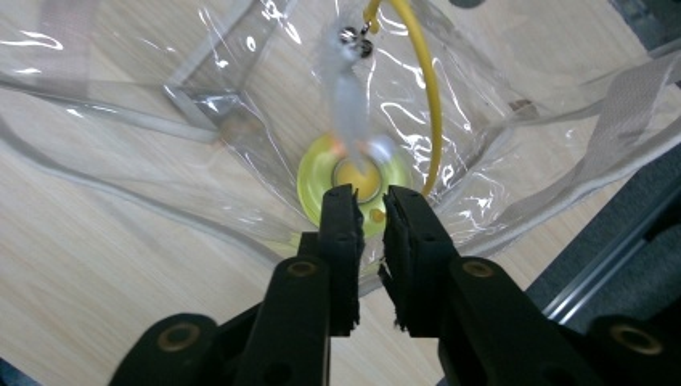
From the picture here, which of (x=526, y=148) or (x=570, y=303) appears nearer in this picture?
(x=526, y=148)

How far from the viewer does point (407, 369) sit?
339 millimetres

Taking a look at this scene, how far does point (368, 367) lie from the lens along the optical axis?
0.334 meters

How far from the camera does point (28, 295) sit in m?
0.295

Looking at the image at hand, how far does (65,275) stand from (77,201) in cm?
6.5

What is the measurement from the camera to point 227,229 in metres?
0.302

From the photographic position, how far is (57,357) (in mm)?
304

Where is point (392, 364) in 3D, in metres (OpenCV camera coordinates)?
(0.051, 0.166, 0.336)

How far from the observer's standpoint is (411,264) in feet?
0.258

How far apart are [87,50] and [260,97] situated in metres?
0.142

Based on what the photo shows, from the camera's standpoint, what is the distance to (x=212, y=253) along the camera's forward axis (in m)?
0.307

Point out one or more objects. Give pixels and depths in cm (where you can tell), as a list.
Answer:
- yellow cord [426,73]
- disc [322,171]: 28.5 cm

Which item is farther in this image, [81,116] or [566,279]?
[566,279]

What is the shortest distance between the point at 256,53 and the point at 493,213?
25.7 cm

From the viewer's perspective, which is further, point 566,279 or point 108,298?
point 566,279

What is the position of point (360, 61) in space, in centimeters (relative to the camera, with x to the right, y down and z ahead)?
(1.8, -11.3, 30.2)

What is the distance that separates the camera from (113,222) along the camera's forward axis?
296 millimetres

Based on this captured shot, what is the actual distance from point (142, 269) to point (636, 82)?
1.171 feet
